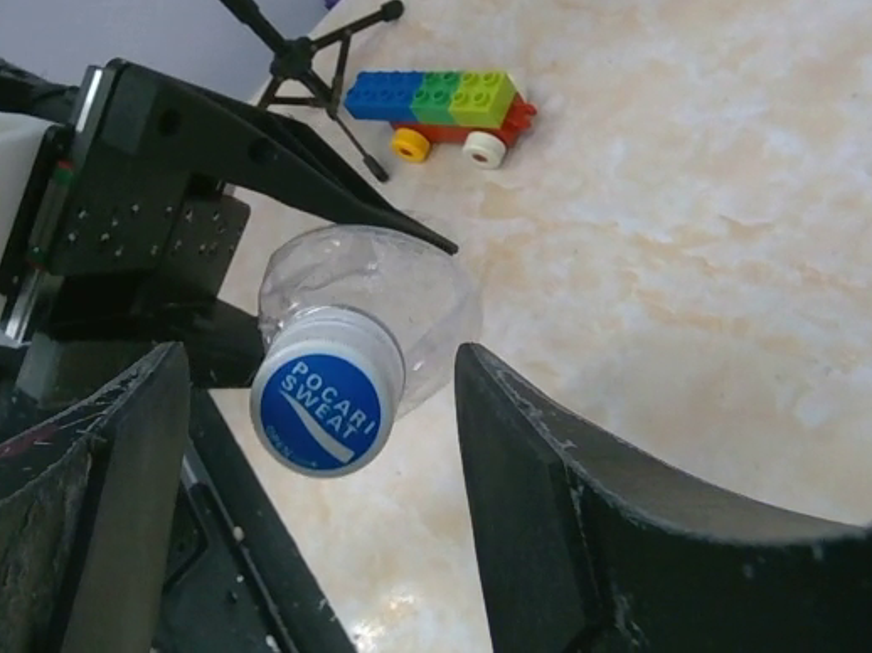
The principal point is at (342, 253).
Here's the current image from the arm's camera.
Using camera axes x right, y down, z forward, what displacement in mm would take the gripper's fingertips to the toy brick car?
(72, -119, 338)
